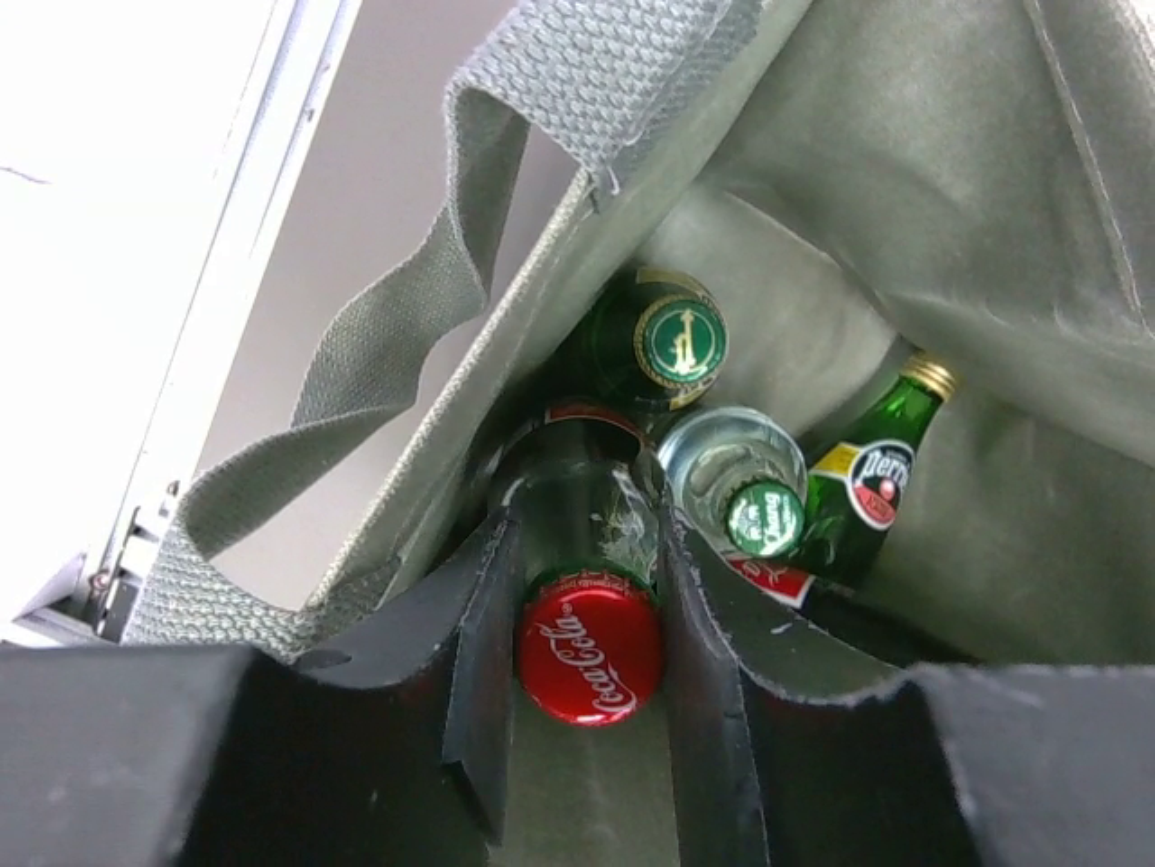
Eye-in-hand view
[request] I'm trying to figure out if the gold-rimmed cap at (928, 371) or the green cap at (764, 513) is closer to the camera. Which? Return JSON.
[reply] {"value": "green cap"}
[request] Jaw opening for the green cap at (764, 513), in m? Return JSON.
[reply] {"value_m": 0.026}
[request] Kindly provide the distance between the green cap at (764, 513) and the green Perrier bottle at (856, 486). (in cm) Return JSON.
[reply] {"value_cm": 13.1}
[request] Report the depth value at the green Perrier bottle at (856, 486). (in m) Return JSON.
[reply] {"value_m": 0.347}
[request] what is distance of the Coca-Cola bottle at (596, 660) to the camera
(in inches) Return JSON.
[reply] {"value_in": 4.8}
